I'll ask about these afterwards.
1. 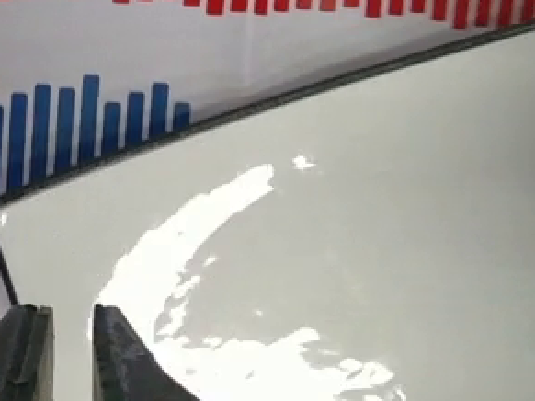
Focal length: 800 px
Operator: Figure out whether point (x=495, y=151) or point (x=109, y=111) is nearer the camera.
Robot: point (x=109, y=111)
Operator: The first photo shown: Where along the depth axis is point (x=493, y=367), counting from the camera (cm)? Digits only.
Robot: 35
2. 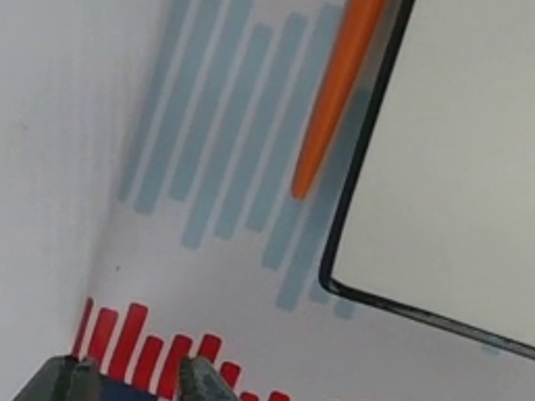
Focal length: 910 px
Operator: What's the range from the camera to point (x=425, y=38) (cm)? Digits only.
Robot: 26
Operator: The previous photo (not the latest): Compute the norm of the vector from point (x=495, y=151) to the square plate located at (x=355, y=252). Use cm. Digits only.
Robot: 7
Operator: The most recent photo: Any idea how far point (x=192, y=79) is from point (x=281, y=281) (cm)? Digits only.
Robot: 7
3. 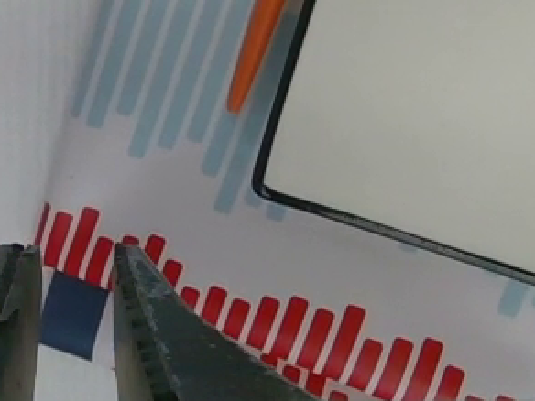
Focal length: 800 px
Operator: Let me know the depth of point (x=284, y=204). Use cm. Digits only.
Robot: 26
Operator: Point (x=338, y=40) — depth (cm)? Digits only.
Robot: 26
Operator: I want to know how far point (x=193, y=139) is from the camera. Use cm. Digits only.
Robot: 26
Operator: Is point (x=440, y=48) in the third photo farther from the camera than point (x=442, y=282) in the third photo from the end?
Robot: No.
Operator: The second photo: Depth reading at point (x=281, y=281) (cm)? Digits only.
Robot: 27
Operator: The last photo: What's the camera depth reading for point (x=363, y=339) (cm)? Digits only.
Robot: 27
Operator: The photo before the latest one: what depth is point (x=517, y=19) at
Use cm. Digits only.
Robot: 26
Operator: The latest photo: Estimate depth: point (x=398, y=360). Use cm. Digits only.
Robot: 27
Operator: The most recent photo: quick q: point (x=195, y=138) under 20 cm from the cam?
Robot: No.
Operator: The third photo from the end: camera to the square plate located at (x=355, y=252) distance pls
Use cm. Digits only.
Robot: 33
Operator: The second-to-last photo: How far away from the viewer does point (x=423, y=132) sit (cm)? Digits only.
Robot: 26
